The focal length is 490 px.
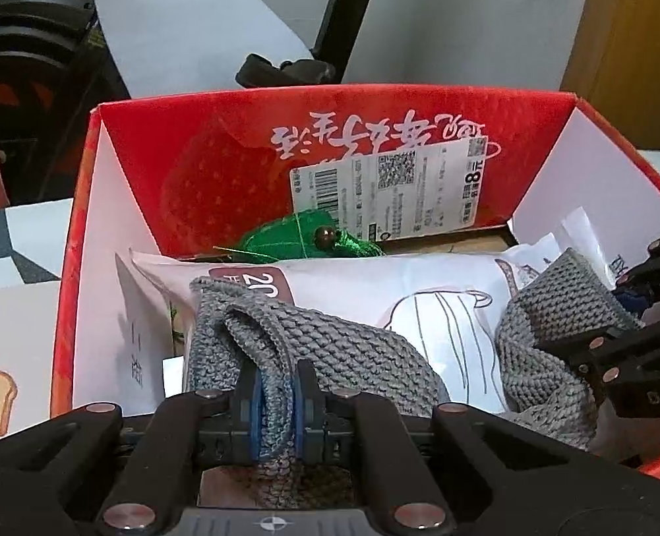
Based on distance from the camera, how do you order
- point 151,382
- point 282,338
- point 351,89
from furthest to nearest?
point 351,89, point 151,382, point 282,338

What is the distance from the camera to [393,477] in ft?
0.24

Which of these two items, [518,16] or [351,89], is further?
[518,16]

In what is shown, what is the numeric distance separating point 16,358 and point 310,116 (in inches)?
9.00

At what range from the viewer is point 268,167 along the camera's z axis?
0.893ft

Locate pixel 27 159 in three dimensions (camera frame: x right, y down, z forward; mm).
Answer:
(-538, -194, 748)

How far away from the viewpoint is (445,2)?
37.47 inches

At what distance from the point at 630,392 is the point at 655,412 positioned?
1.3 centimetres

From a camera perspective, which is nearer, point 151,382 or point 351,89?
point 151,382

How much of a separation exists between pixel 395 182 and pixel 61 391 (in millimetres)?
235

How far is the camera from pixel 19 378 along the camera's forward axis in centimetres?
24.7

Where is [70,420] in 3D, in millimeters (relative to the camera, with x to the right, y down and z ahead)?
(-49, 30, 83)

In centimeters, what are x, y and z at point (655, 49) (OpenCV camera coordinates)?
(50.9, -32.3, 57.8)

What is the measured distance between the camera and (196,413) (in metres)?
0.09

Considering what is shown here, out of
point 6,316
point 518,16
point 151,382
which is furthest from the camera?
point 518,16

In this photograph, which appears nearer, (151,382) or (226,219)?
(151,382)

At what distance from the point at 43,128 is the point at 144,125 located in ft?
2.12

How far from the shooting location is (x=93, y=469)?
2.80 inches

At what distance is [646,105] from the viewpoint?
2.167ft

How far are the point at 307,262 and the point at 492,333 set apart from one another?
0.09 metres

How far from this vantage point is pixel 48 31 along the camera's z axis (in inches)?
24.09

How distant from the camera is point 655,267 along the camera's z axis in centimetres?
19.6

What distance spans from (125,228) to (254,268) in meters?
0.07
